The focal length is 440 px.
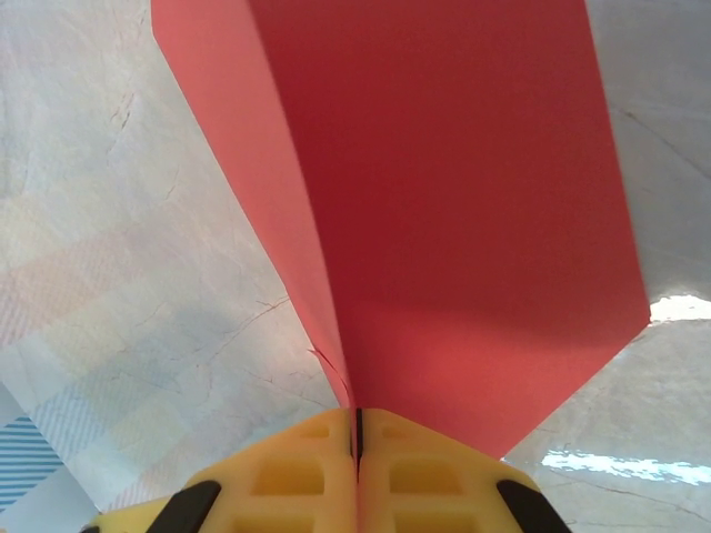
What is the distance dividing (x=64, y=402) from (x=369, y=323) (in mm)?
385

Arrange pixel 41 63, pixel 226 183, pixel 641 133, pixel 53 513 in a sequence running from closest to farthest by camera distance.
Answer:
1. pixel 641 133
2. pixel 226 183
3. pixel 41 63
4. pixel 53 513

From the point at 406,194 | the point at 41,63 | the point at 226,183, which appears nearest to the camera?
the point at 406,194

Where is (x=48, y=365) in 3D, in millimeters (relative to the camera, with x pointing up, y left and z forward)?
(-80, 247, 354)

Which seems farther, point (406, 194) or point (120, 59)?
point (120, 59)

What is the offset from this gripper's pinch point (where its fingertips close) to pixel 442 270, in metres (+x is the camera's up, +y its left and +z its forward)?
(0.035, -0.019, 0.005)

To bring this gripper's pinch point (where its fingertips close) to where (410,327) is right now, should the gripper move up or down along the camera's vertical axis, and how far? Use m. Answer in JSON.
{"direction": "up", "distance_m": 0.020}

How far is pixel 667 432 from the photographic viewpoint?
0.303 ft

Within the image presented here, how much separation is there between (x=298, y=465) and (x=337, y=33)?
79mm

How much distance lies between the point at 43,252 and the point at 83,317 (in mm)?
42

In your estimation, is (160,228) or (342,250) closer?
(342,250)

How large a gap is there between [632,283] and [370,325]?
0.059m

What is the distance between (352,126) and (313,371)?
9.1 cm

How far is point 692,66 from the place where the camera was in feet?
0.210

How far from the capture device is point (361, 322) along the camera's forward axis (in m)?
0.115

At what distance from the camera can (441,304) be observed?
4.01 inches

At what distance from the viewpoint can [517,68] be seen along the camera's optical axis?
0.243ft

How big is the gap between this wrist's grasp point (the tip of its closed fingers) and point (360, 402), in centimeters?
3.6

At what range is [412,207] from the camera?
94 mm

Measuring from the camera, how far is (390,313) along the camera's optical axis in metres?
0.110

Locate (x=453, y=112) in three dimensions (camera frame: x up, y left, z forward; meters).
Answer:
(0.029, -0.019, 0.082)

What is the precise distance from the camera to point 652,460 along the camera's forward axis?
0.097 meters

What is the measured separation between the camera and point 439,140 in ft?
0.280

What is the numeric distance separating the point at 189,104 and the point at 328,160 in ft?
0.177

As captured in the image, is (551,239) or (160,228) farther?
(160,228)

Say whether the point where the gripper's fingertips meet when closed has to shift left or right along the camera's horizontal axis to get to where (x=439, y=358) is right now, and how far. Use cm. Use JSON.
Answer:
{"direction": "right", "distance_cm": 2.1}

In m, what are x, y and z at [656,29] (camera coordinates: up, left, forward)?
(0.036, -0.045, 0.064)
